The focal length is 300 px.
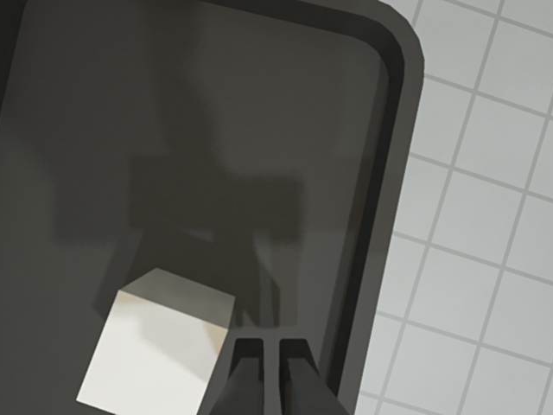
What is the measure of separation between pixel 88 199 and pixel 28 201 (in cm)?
2.4

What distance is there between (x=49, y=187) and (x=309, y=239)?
0.108 m

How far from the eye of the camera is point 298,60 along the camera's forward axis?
12.7cm

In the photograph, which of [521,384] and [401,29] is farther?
[521,384]

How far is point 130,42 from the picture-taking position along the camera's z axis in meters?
0.122

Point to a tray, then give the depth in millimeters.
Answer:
[153,177], 123 millimeters

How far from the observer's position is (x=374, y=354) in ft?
0.433

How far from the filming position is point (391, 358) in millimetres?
133

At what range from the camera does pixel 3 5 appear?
0.362 ft

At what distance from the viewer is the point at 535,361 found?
13.7 cm

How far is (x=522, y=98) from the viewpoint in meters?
0.137

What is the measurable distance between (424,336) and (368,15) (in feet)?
0.434

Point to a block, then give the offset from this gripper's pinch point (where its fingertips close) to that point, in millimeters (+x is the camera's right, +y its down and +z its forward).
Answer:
(158, 347), offset (-33, -11, -14)

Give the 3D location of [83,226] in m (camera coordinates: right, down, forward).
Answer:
(-0.079, 0.008, 0.121)

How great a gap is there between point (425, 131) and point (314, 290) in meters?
0.083

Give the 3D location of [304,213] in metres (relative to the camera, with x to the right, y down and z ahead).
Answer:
(0.011, 0.002, 0.127)

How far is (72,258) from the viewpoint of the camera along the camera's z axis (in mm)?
120
